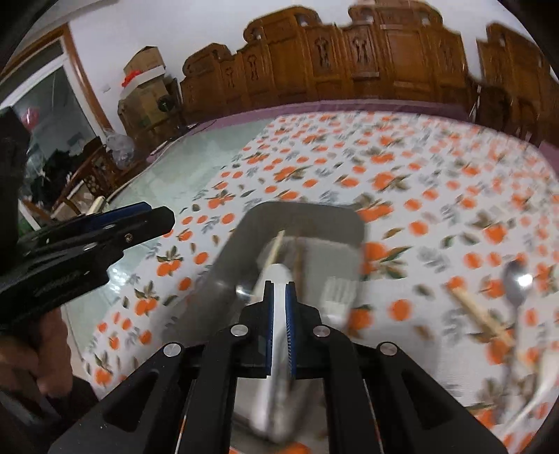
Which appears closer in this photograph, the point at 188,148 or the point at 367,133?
the point at 367,133

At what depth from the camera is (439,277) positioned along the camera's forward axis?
163 mm

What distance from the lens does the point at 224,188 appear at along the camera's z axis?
385mm

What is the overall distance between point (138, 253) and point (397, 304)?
414mm

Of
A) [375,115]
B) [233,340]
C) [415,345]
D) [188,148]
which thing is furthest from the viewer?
[188,148]

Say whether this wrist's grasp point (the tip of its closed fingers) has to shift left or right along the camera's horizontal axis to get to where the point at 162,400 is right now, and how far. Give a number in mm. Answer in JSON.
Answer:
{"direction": "left", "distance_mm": 35}

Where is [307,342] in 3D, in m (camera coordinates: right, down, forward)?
(0.012, 0.042, 0.077)

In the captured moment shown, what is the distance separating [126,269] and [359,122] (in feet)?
1.960

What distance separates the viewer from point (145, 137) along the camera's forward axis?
139.1 centimetres

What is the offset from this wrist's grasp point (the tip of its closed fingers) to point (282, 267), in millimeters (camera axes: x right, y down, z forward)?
(3, -8, 62)

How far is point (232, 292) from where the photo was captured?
21.3 centimetres

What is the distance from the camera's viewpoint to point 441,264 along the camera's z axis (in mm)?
171

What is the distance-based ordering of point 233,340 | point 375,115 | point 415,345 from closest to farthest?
point 233,340, point 415,345, point 375,115

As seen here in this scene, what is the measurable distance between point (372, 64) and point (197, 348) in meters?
1.286

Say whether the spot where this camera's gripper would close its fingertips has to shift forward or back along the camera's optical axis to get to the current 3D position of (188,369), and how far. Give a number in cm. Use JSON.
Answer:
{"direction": "back", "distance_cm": 6.6}

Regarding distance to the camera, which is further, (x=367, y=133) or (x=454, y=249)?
(x=367, y=133)

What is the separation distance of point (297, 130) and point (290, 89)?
871 mm

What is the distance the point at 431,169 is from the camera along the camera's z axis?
26.5 centimetres

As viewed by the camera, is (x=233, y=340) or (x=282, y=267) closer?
(x=233, y=340)

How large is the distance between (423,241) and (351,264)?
3.49 inches

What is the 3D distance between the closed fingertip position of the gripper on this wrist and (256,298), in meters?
0.081

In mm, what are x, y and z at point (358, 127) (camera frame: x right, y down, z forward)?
(183, -246, 420)

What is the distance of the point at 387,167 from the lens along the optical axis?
0.295 meters

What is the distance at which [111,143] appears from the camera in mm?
1294

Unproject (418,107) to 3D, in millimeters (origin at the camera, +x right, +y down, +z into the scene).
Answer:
(654, -600, 715)

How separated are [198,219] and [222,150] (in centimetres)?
29.4

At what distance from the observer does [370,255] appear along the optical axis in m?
0.207
